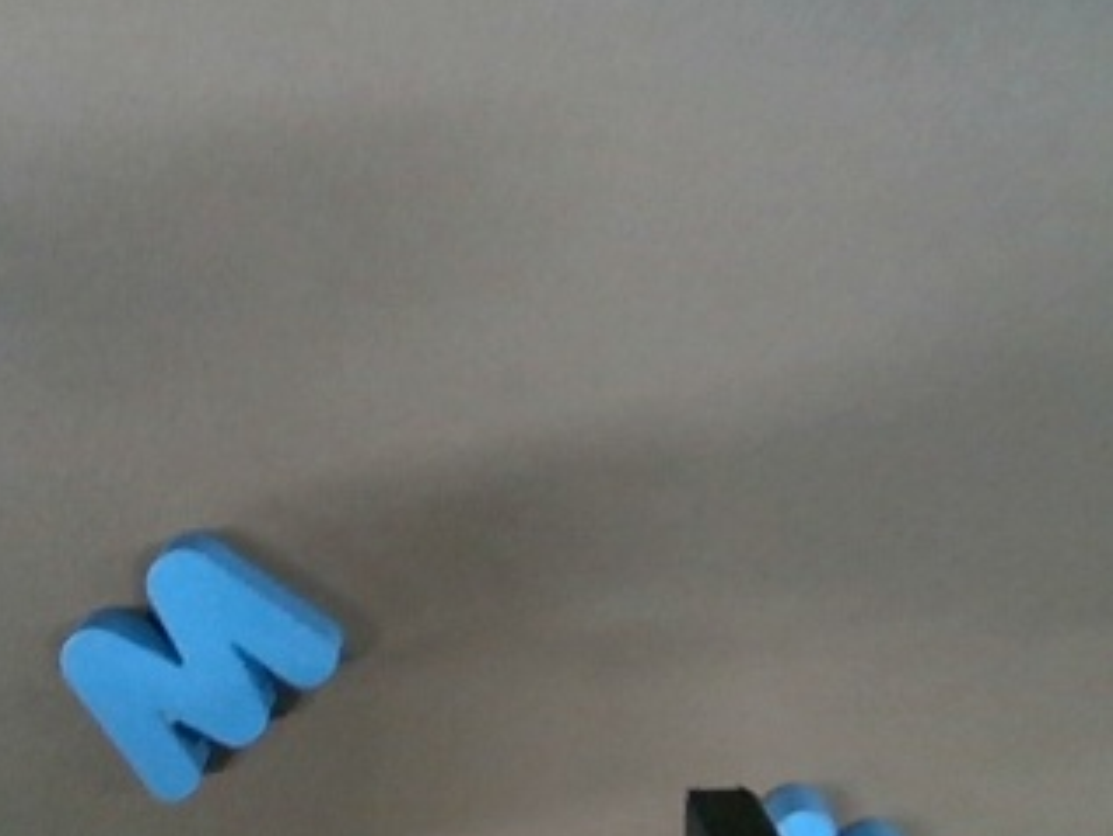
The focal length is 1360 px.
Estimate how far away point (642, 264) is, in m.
0.199
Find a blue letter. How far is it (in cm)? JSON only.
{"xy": [201, 659], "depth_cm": 20.9}
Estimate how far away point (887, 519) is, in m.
0.206
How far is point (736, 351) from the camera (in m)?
0.201
